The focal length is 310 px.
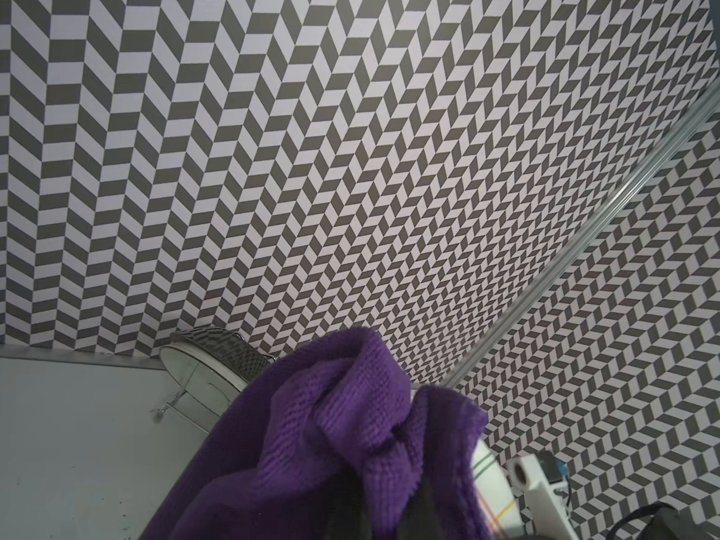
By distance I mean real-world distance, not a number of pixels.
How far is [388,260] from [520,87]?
344 millimetres

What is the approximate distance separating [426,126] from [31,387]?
69.0 centimetres

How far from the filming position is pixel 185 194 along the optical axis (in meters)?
0.43

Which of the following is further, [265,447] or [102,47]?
[102,47]

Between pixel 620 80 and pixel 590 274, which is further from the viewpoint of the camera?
pixel 590 274

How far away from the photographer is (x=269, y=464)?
0.07 m

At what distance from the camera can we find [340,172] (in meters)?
0.48

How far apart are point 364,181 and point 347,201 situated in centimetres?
4.2

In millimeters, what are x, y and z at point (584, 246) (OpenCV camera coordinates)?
(574, -57, 805)

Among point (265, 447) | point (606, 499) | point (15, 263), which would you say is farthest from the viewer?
point (606, 499)

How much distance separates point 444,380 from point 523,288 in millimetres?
377

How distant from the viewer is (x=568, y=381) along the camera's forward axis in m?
0.78

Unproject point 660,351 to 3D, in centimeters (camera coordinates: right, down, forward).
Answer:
(62.9, 16.0, 65.4)

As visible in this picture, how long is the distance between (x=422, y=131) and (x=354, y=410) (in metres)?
0.48

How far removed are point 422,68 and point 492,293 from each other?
1.864 feet

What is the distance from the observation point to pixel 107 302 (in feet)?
1.55

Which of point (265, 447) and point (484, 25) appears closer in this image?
point (265, 447)

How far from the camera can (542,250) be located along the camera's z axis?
78.7cm

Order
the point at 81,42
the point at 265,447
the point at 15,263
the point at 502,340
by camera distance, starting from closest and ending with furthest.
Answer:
1. the point at 265,447
2. the point at 81,42
3. the point at 15,263
4. the point at 502,340

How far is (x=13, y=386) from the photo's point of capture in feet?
1.36

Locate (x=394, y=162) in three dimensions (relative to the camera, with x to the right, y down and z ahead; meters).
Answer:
(0.055, -0.163, 0.501)

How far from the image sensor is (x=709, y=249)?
0.63 metres

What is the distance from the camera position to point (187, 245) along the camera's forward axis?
473 millimetres
